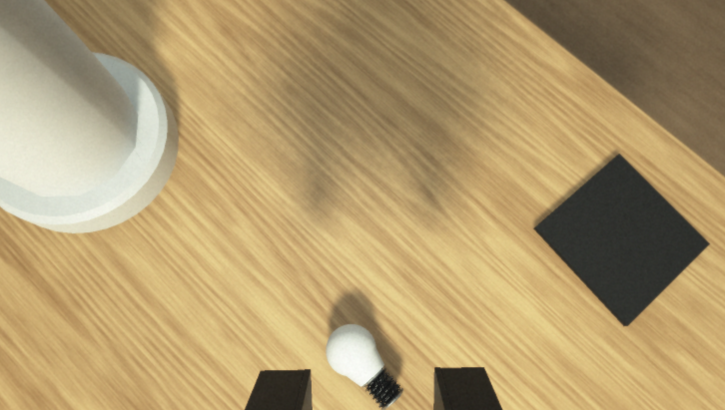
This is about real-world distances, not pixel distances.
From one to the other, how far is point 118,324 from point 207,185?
0.254 ft

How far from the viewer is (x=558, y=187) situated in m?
0.266

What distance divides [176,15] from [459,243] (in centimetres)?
20.1

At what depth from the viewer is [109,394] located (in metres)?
0.232

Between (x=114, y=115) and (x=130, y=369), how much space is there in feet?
0.376

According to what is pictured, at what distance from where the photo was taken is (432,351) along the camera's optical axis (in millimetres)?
241

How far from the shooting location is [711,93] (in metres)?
1.117

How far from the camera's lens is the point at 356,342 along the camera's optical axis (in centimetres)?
22.0

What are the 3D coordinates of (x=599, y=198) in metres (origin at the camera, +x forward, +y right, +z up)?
(0.261, 0.123, 0.004)

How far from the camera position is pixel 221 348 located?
0.239 meters

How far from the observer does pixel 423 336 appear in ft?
0.796

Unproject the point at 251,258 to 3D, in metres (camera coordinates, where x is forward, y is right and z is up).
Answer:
(0.251, -0.054, -0.026)

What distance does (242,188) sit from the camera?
0.262 meters

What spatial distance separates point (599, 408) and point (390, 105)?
0.598 ft

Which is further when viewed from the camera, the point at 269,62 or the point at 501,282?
the point at 269,62

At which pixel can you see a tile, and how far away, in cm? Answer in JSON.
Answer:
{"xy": [621, 238], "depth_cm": 25.5}

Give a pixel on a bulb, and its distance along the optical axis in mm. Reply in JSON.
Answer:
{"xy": [362, 363], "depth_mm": 219}
